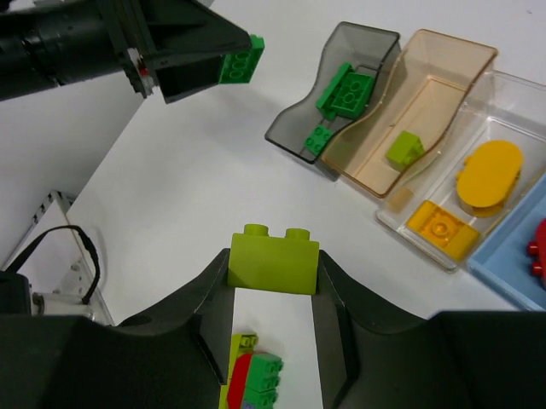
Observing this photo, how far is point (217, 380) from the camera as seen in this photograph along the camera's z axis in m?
0.094

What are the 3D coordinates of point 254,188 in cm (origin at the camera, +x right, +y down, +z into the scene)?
(-3.3, -2.7, 45.4)

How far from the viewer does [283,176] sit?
1.429ft

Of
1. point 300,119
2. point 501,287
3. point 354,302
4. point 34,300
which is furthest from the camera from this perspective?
point 34,300

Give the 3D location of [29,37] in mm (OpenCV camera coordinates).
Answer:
(-178, -122, 237)

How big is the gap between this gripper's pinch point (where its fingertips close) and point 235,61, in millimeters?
209

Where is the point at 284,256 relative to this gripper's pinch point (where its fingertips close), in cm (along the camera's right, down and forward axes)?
(0.5, -0.4, -2.3)

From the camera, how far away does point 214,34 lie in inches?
10.12

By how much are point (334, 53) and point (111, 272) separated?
48.0 cm

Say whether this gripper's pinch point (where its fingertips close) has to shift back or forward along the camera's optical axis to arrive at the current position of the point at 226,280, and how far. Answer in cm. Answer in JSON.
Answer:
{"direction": "back", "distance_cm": 3.1}

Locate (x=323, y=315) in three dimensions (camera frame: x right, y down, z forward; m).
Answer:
(0.014, 0.033, 0.104)

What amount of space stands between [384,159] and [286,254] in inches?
11.06

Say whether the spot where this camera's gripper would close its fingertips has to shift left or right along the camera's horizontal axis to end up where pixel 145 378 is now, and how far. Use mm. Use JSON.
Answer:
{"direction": "left", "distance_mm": 18}

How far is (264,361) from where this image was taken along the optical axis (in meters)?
0.343

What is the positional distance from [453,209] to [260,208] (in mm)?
226

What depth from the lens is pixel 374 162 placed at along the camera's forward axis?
0.378 meters

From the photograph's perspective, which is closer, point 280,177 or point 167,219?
point 280,177

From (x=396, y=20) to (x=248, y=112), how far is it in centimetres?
23.1

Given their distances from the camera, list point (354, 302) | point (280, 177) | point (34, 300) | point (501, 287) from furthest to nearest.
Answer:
point (34, 300) → point (280, 177) → point (501, 287) → point (354, 302)

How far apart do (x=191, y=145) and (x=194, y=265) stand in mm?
202

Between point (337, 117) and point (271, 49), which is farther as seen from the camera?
point (271, 49)

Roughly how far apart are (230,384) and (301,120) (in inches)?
12.17

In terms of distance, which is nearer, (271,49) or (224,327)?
(224,327)

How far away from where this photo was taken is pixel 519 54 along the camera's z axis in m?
0.332

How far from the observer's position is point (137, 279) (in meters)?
0.520

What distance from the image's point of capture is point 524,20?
34.0 cm

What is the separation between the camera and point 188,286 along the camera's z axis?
3.87 inches
